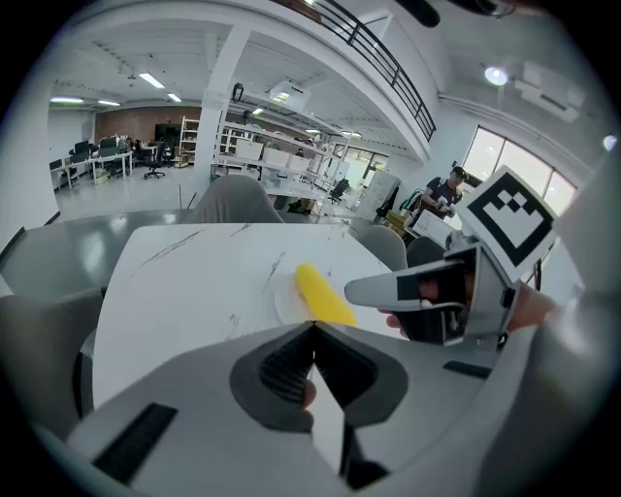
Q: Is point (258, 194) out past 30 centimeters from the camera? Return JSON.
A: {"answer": true}
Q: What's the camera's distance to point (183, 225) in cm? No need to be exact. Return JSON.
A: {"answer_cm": 30}
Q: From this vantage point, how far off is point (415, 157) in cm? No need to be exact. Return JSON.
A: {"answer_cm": 328}
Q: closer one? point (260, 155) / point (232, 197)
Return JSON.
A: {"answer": "point (232, 197)"}
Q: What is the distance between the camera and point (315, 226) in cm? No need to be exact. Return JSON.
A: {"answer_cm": 55}
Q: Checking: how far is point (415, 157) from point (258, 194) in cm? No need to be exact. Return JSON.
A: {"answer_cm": 480}
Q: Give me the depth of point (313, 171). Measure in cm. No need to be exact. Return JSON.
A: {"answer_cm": 260}
